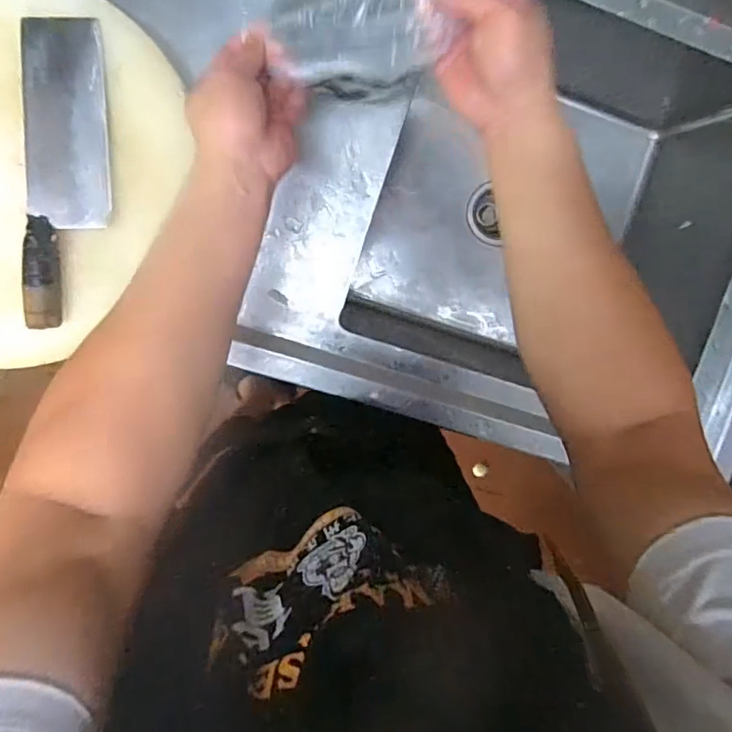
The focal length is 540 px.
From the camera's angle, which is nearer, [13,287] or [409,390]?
[13,287]

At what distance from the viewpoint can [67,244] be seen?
0.532 m

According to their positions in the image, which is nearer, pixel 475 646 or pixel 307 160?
pixel 475 646

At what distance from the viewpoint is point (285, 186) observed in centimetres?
59.0

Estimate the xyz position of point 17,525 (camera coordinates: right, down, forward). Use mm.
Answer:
(-174, 76, 292)

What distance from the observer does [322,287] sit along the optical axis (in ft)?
2.034

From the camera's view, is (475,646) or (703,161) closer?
(475,646)

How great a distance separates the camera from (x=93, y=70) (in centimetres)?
49.6

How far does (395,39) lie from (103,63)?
1.050 ft

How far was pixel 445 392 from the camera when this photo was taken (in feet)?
2.140

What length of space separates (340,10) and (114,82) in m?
0.273

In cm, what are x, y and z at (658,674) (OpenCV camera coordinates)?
(12.9, 13.1, 25.5)

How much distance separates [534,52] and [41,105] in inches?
18.32

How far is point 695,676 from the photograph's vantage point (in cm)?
24.8

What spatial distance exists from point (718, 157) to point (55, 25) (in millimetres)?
809

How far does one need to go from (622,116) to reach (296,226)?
24.93 inches

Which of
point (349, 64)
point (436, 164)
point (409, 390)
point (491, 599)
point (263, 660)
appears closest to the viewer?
point (263, 660)

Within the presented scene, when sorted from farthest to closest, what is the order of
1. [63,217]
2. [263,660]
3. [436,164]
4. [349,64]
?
[436,164], [63,217], [349,64], [263,660]

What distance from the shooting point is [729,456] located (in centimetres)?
69.5

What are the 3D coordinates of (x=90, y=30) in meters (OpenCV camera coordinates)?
(-0.268, -0.328, 0.487)

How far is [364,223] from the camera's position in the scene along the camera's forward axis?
1.983 feet

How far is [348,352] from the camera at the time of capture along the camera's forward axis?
0.637 metres
